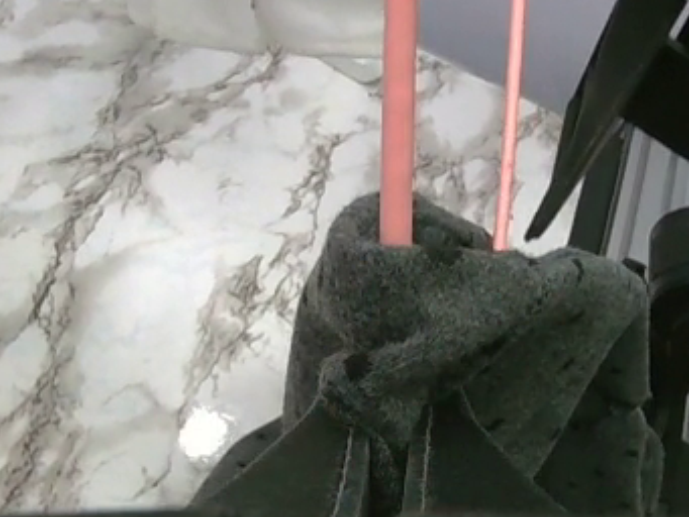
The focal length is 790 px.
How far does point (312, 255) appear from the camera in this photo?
56.6 cm

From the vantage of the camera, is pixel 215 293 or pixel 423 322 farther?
pixel 215 293

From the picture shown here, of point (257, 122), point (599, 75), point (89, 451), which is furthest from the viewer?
point (257, 122)

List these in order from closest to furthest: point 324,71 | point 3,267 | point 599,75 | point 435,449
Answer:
point 435,449
point 599,75
point 3,267
point 324,71

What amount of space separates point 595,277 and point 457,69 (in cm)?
63.8

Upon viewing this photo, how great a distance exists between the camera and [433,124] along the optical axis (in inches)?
26.84

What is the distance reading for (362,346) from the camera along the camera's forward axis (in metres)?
0.100

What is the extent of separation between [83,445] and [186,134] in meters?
0.252

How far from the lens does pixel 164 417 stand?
18.55 inches

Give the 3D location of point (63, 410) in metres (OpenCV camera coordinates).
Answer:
(-0.155, 0.085, 0.461)

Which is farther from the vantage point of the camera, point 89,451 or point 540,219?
point 89,451

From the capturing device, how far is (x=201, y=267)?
1.773ft

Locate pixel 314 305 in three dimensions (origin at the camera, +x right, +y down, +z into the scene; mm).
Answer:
(-4, 6, 108)

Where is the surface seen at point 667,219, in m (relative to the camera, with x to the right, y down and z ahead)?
(0.208, -0.025, 0.489)

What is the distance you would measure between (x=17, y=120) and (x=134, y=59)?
108mm

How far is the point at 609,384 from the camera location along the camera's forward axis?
162mm

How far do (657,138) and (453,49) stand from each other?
47.1cm

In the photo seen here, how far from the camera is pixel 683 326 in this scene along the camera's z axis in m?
0.459

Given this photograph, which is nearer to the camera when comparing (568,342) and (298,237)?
(568,342)

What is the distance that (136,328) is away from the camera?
503mm

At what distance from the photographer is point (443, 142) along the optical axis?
67.1cm

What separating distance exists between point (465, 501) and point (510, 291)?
3.1 cm

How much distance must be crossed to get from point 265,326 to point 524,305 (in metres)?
0.431
